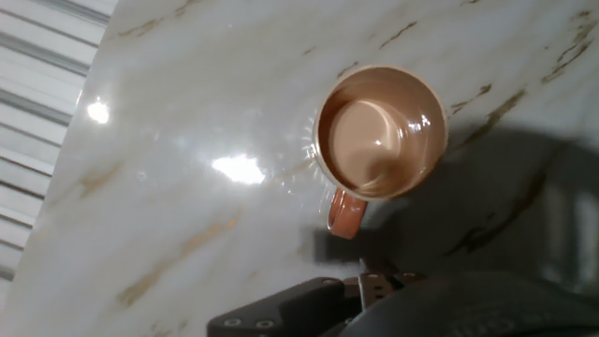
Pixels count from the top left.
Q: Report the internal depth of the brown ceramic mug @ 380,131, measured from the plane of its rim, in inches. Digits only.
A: 3.9
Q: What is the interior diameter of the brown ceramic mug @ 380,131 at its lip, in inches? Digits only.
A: 3.1
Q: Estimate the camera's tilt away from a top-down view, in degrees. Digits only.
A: 1
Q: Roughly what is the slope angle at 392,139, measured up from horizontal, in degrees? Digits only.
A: 3
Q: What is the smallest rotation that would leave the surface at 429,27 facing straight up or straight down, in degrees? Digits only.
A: 0
